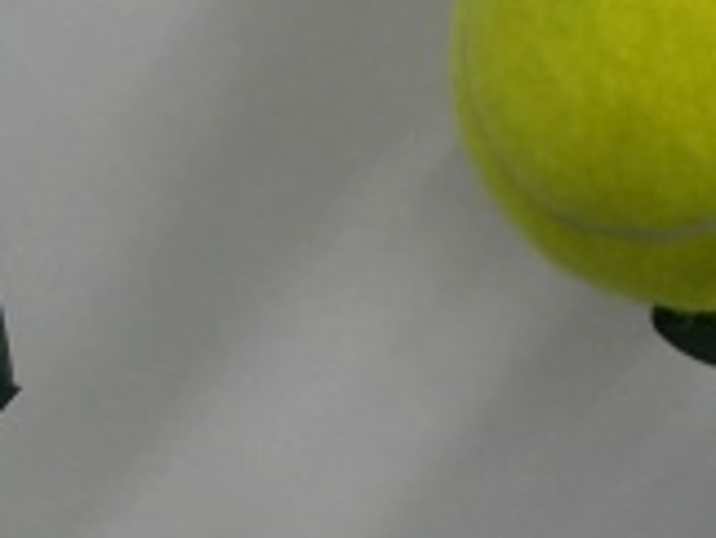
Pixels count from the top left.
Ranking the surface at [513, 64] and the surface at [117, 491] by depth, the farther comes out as the surface at [117, 491].
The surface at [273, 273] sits 19.3 cm from the camera.
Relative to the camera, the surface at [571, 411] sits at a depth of 20.5 cm.
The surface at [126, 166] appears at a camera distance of 18.6 cm.
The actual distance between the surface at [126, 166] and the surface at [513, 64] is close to 10.3 cm.
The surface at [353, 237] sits 19.3 cm from the camera.
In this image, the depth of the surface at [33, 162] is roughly 18.5 cm.
